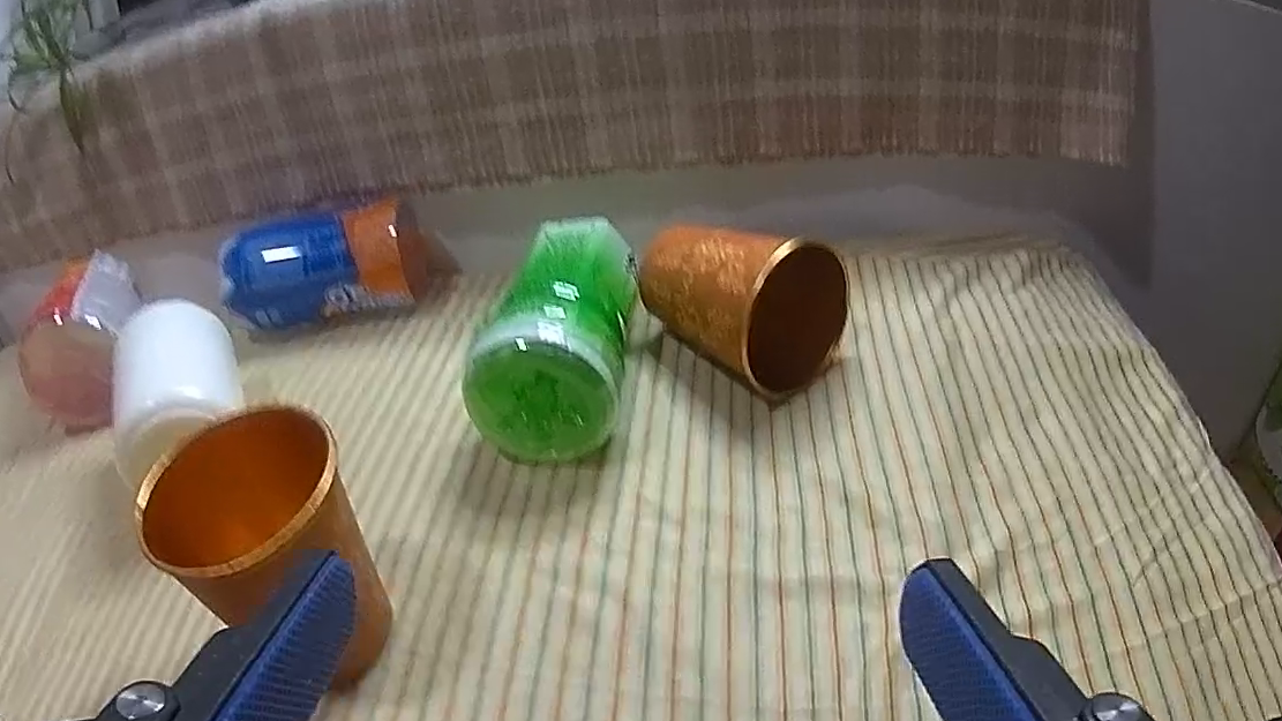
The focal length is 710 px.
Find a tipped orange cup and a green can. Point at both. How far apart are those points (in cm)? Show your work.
Tipped orange cup: pixel (744, 303), depth ≈ 28.6 cm
Green can: pixel (554, 350), depth ≈ 27.0 cm
Difference in the image plane ≈ 7.8 cm
Depth difference = 28.6 − 27.0 = 1.6 cm
Distance = √(difference in the image plane² + depth difference²) = √(7.8² + 1.6²) = 8.0 cm
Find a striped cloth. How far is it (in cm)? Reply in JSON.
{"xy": [675, 650], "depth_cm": 22.6}
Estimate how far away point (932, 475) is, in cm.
27.1
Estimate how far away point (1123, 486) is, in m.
0.247
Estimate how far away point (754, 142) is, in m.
0.385
